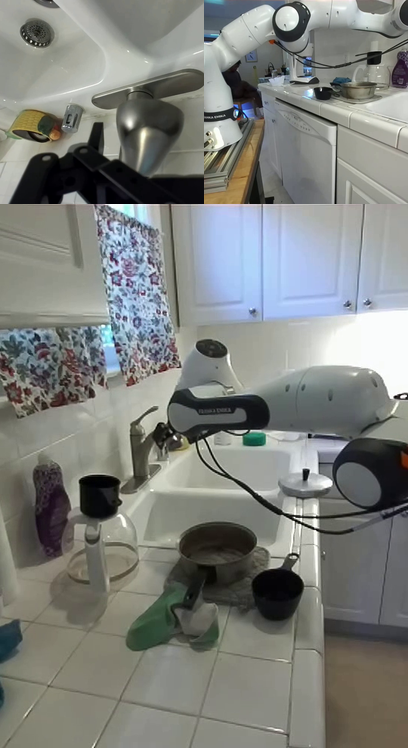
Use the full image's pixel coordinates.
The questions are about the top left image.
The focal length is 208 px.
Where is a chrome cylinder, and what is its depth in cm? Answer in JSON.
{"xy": [72, 118], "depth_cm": 51.1}
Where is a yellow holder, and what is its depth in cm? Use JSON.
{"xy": [31, 123], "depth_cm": 56.0}
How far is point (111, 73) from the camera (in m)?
0.41
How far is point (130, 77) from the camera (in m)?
0.40
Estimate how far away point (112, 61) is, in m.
0.39
